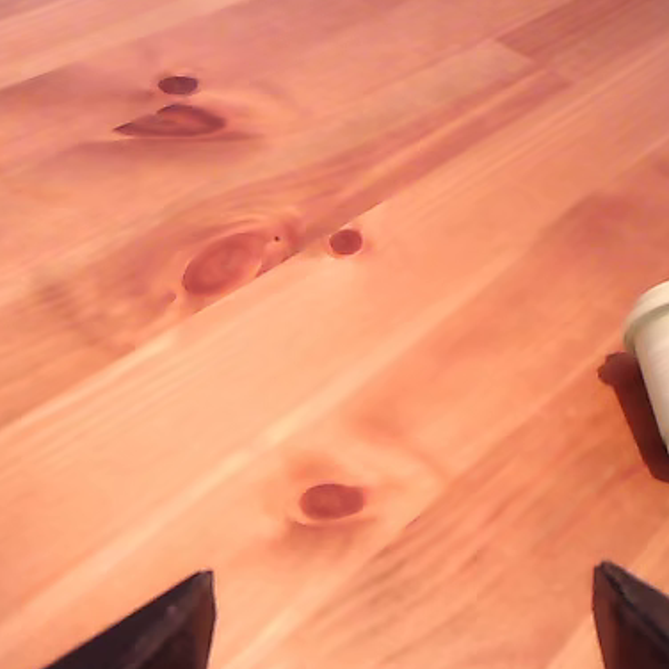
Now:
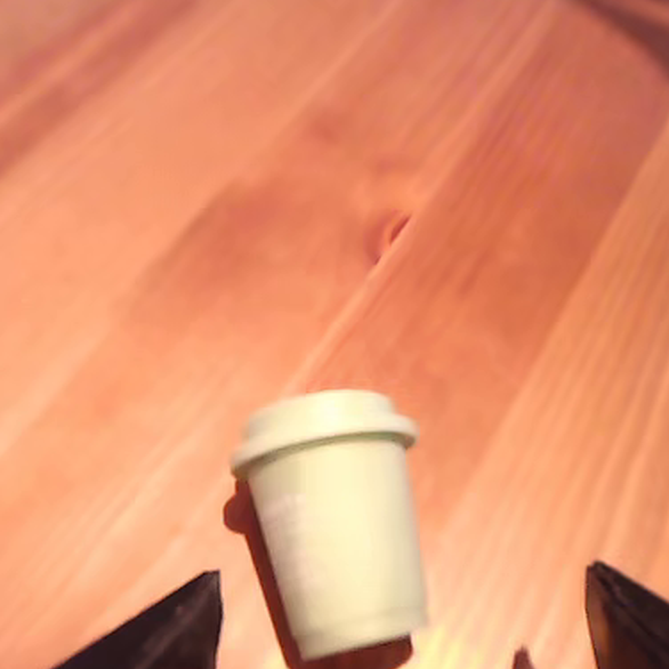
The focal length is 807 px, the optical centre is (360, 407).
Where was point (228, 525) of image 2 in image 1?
[601, 379]
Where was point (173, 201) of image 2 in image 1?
[557, 194]
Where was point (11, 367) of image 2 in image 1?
[455, 266]
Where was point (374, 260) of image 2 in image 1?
out of view
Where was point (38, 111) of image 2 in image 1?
[466, 131]
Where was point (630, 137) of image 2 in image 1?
out of view
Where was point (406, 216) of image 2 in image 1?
out of view
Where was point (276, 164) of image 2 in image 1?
[628, 184]
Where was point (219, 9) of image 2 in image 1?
[586, 90]
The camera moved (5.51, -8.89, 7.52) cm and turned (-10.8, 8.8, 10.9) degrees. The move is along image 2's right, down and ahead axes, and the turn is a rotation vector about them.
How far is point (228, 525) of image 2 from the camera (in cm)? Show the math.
In image 1: (601, 379)
Lens distortion: small
Corrected for the turn = (601, 379) rotated by (10.8, -8.8, -10.9) degrees = (452, 194)
Disparity in y = 194 - 525 = -331 px
Pixels from centre = 194 - 407 = -213 px
Depth = (focal length * move down - pixels from centre * move ahead) / disparity = (807 * (-8.89) - (-213) * 7.52) / (-331) = (-7174.23 - (-1601.76)) / (-331) = -5572.47 / (-331) = 16.8 cm
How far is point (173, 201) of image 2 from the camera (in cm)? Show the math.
In image 1: (557, 194)
Lens distortion: small
Corrected for the turn = (557, 194) rotated by (10.8, -8.8, -10.9) degrees = (379, 4)
Disparity in x = 379 - 173 = 206 px
Pixels from centre = 379 - 360 = 19 px
Depth = (focal length * move right - pixels from centre * move ahead) / disparity = (807 * 5.51 - 19 * 7.52) / 206 = (4446.57 - 142.88) / 206 = 4303.69 / 206 = 20.9 cm
